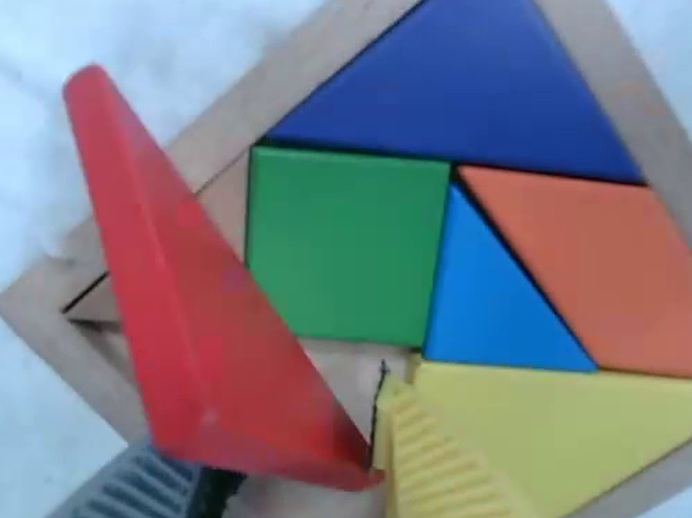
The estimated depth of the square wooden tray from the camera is 11 cm.
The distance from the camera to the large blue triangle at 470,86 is 10 cm.
